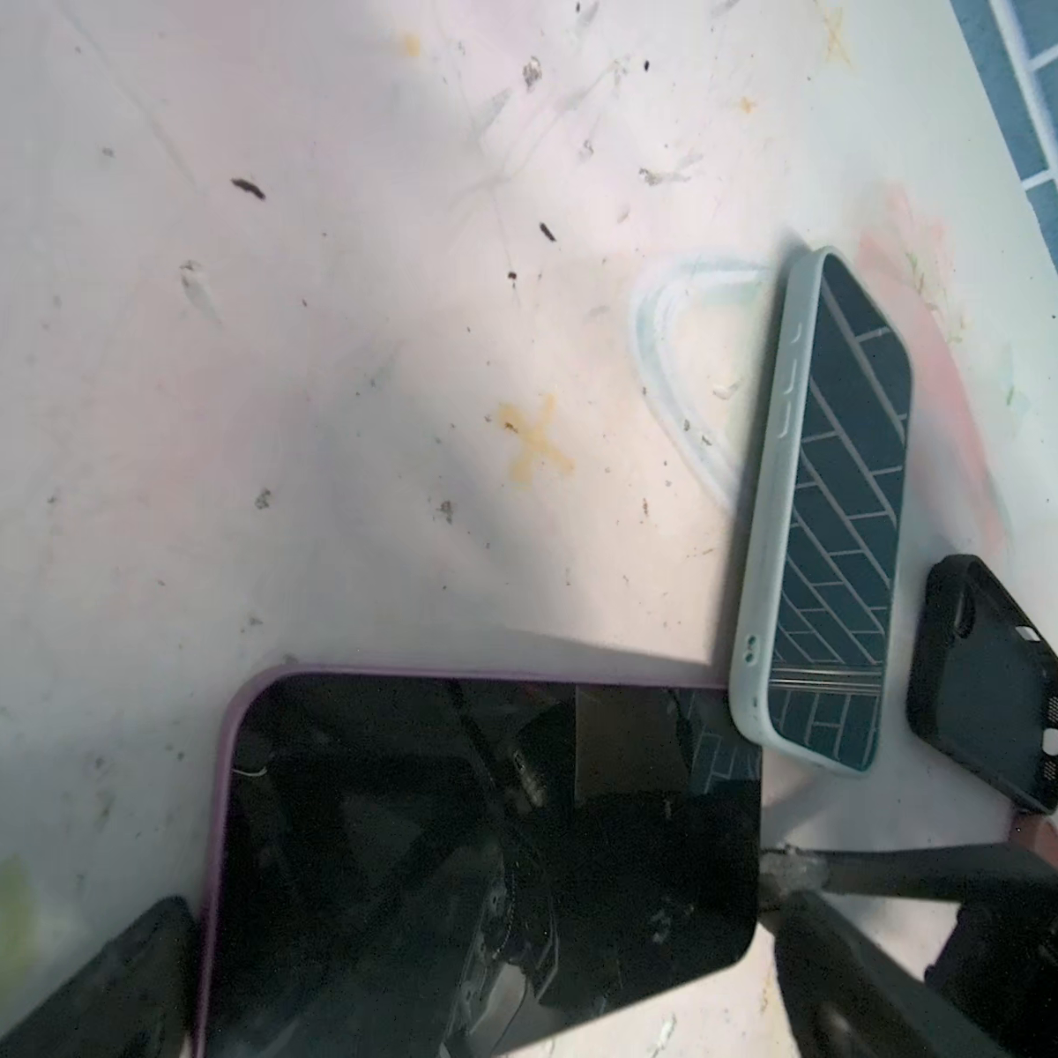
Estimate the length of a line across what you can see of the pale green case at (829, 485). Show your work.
Real span ≈ 15.1 cm
Opposite edges: (797, 757), (855, 278)
Apparent span = sqrt((855 - 797)^2 + (757 - 278)^2) = 482 px
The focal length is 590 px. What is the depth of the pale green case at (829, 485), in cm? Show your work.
Depth = focal length * real span / apparent span = 590 * 15.1 / 482 = 18.5 cm
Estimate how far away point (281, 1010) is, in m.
0.10
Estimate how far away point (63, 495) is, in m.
0.09
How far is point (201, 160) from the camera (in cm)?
10.3
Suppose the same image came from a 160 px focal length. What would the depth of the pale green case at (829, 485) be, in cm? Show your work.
Depth = focal length * real span / apparent span = 160 * 15.1 / 482 = 5.0 cm
